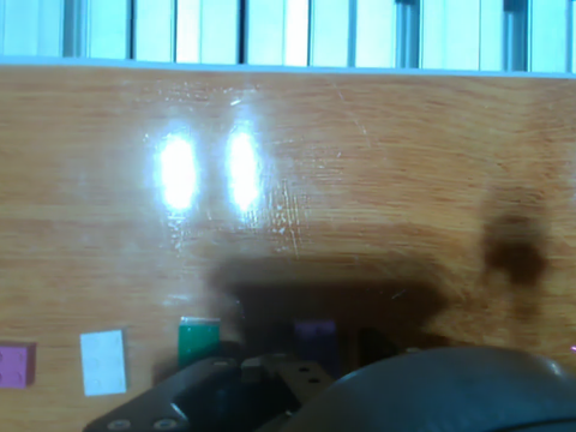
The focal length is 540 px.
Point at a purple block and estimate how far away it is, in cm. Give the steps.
Position in the image: (11, 358)
Edges: (9, 386), (11, 342)
Size in the image = √((11 − 9)² + (386 − 342)²) = 44 px
Physical size ≈ 1.7 cm
Distance = focal length × physical size ÷ size in the image = 540 × 1.7 ÷ 44 = 20.9 cm
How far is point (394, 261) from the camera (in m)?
0.222
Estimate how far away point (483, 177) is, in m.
0.223
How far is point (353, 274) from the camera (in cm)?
22.2
